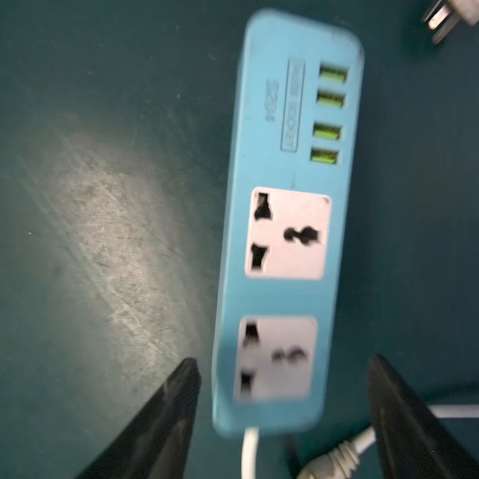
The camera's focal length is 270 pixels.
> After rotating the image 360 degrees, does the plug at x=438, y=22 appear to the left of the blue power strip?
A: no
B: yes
A
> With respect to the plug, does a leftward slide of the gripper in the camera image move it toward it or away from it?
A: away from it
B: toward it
A
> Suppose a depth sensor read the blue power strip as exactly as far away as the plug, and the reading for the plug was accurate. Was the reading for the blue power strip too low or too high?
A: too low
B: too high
B
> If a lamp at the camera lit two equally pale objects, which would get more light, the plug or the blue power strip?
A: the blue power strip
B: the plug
A
